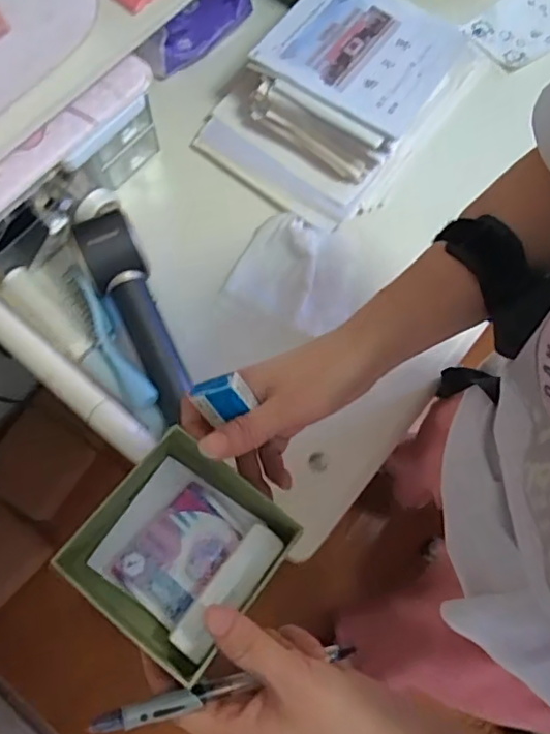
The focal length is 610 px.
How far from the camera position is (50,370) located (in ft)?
1.812

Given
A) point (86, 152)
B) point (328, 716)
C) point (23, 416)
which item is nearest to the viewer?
point (328, 716)

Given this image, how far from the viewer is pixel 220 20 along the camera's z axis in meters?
0.706

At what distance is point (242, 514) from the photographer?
379mm

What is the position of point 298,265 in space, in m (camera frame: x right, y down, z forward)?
(0.025, -0.110, 0.642)

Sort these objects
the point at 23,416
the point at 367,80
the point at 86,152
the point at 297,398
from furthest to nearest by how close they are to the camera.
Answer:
the point at 23,416
the point at 367,80
the point at 86,152
the point at 297,398

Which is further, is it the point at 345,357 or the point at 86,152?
the point at 86,152

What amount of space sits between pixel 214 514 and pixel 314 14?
56.3cm

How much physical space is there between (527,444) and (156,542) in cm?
22.8

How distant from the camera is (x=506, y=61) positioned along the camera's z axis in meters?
0.731

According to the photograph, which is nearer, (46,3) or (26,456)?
(46,3)

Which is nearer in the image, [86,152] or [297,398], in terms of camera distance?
[297,398]

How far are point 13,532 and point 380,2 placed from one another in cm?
110.4

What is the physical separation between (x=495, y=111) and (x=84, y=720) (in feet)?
3.944

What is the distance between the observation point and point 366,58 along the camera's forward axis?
641 millimetres

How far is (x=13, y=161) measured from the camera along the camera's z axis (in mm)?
527

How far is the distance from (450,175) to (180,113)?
0.322m

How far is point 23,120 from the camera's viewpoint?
524 millimetres

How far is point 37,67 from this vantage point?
1.677 ft

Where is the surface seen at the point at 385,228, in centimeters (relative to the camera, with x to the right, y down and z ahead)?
(12.4, -15.6, 67.2)

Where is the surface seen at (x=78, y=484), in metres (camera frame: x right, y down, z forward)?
(-0.388, 0.227, 1.228)

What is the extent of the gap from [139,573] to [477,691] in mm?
361

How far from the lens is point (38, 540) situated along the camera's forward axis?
3.994ft
